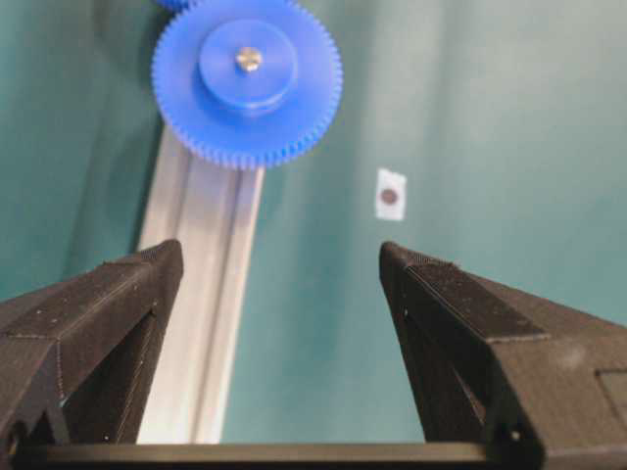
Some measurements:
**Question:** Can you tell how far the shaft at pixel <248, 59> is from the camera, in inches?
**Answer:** approximately 12.0 in

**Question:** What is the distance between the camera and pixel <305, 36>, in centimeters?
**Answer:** approximately 32.4 cm

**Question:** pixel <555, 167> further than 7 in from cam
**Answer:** yes

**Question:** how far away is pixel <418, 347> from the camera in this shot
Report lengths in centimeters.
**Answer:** approximately 13.6 cm

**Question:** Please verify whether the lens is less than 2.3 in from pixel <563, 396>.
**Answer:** no

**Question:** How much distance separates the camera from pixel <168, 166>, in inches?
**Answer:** approximately 14.2 in

